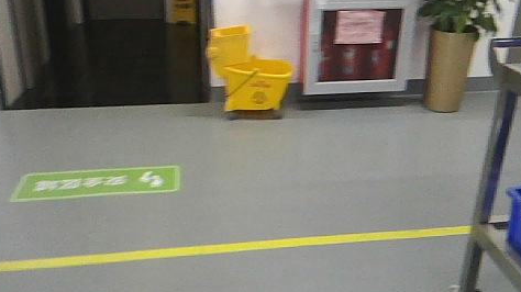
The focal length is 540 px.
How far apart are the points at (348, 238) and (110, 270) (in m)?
0.967
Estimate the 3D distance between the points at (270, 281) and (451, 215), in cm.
90.0
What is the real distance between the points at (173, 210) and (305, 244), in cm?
62.3
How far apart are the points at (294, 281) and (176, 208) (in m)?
0.725
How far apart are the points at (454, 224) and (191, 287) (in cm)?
114.9
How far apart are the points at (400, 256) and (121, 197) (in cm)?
132.2
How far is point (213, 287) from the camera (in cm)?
201.3
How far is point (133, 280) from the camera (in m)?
2.052
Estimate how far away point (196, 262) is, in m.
2.149
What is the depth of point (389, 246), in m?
2.188
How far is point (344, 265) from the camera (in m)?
2.094
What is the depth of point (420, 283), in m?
2.049
